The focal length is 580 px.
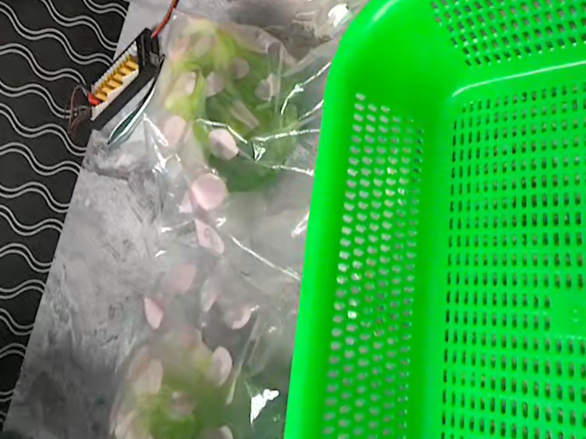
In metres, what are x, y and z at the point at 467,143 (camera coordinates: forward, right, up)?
(0.420, 0.130, 0.055)

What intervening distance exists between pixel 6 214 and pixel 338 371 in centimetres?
62.2

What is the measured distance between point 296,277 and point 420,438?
15.4 centimetres

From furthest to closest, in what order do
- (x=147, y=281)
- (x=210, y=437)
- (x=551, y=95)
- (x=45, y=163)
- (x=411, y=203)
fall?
1. (x=45, y=163)
2. (x=147, y=281)
3. (x=210, y=437)
4. (x=411, y=203)
5. (x=551, y=95)

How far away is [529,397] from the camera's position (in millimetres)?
353

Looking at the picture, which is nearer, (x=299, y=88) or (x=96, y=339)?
(x=299, y=88)

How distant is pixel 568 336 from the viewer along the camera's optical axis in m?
0.344

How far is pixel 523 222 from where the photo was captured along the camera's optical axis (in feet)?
1.244

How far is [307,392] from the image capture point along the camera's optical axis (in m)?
0.359

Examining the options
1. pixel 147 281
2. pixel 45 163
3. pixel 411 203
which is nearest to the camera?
pixel 411 203

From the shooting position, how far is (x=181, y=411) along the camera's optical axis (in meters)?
0.473

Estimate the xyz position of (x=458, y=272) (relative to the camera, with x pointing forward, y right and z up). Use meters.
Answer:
(0.404, 0.115, -0.032)

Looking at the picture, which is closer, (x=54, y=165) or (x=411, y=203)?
(x=411, y=203)

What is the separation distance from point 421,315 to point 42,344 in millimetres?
536

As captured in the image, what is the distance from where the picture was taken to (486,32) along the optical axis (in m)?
0.380

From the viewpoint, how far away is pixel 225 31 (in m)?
0.514

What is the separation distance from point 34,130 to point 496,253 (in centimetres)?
68.5

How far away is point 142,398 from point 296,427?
0.170m

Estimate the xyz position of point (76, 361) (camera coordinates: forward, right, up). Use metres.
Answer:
(0.701, -0.245, -0.145)

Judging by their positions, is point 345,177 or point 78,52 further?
point 78,52

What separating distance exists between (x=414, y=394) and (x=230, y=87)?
260mm

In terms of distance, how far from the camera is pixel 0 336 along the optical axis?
2.722 feet

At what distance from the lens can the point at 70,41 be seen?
857mm
